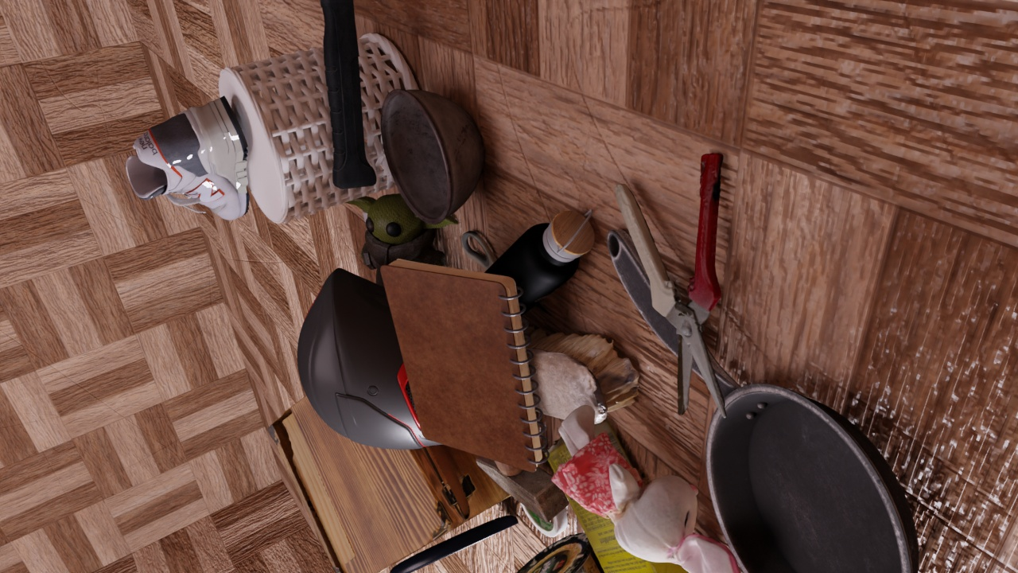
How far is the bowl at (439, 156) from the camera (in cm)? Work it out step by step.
Edges: (430, 92), (430, 224)
Real size ≈ 14.2 cm
Size in the image = 224 - 92 = 132 px
Focal length ≈ 730 px
Depth = focal length * real size / size in the image = 730 * 14.2 / 132 = 78.5 cm
